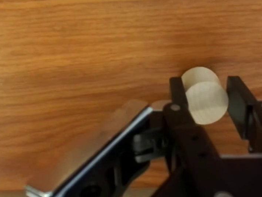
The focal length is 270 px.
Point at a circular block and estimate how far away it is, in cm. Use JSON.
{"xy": [207, 101], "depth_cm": 16.4}
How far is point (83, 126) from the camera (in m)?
0.22
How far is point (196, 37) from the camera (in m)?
0.19
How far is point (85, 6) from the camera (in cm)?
18.9
